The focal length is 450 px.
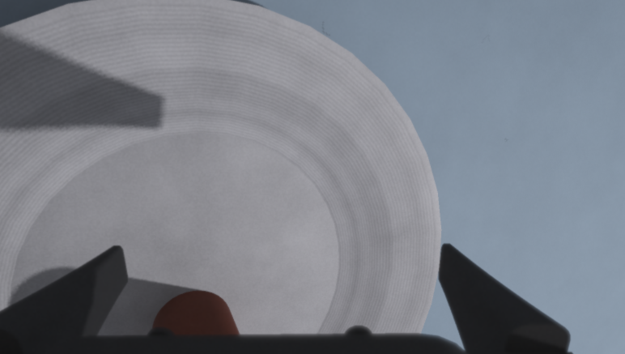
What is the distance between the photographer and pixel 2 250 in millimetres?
160

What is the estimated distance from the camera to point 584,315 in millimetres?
315

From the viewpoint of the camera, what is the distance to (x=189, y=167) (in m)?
0.179

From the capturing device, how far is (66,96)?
15.0 cm

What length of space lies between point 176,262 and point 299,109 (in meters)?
0.081

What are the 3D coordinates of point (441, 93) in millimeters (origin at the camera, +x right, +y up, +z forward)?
(64, 41, 220)

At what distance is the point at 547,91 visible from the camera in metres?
0.247

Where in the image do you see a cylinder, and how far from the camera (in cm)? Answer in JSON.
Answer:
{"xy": [197, 315], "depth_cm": 17.6}

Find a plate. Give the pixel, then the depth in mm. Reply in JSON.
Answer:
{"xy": [201, 168], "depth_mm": 181}

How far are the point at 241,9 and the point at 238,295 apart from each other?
0.121 meters

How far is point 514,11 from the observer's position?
22.4cm

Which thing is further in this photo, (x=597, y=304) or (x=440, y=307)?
(x=597, y=304)

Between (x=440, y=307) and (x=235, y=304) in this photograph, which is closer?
(x=235, y=304)

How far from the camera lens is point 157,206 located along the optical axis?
178 mm

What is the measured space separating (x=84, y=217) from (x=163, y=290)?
0.144 feet

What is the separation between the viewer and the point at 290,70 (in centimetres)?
17.4

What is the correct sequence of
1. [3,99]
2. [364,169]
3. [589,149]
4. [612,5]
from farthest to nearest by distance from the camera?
[589,149] → [612,5] → [364,169] → [3,99]

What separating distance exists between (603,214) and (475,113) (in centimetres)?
13.8

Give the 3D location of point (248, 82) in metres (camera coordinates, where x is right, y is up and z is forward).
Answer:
(-0.025, 0.036, 0.171)
